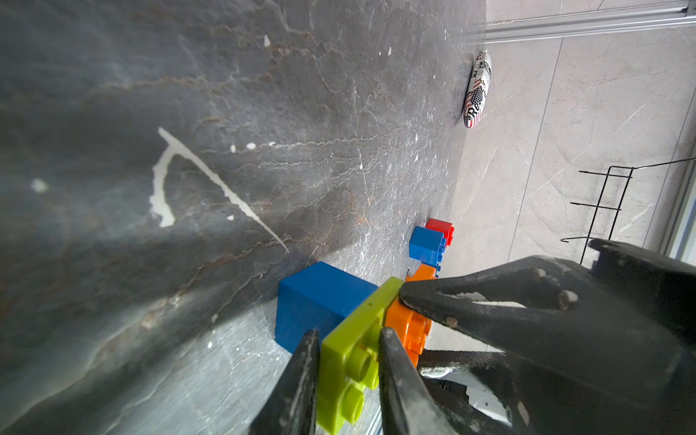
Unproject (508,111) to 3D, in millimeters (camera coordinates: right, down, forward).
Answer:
(458, -254, 686)

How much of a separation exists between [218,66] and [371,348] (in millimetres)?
101

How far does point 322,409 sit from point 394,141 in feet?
0.594

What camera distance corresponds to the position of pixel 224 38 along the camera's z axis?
73 millimetres

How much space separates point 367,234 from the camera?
196 mm

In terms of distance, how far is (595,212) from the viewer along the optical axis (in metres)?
0.623

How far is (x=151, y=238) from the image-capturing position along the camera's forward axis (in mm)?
66

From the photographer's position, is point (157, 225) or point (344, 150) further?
point (344, 150)

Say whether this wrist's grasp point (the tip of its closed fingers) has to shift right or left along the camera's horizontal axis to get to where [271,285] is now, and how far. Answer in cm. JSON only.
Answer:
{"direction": "left", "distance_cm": 3.4}

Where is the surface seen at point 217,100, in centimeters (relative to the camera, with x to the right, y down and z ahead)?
(-3.9, -3.1, 7.4)

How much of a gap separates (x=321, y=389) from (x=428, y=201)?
13.96 inches

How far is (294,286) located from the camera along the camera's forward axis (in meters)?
0.112

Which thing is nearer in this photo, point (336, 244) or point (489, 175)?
point (336, 244)

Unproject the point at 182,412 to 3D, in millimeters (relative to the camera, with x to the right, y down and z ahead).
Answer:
(-57, 66, 84)

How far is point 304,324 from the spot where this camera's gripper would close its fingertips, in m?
0.024

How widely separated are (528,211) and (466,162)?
0.698 ft

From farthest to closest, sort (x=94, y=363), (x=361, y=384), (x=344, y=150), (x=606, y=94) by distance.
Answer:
(x=606, y=94) → (x=344, y=150) → (x=361, y=384) → (x=94, y=363)

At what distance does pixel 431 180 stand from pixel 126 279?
371 mm

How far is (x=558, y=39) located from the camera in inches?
24.38

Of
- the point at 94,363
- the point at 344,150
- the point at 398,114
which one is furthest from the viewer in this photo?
the point at 398,114

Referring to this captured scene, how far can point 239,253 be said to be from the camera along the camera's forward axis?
0.092 m

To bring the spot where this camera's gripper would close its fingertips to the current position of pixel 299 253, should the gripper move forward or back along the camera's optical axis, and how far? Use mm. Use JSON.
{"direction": "forward", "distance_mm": 30}

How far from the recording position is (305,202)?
12.0cm

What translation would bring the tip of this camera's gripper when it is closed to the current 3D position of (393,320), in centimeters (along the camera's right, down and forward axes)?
(2.0, -0.6, 0.7)

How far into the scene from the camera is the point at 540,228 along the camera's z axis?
0.683m

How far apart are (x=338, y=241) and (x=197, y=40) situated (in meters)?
0.116

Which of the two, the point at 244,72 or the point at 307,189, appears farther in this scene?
the point at 307,189
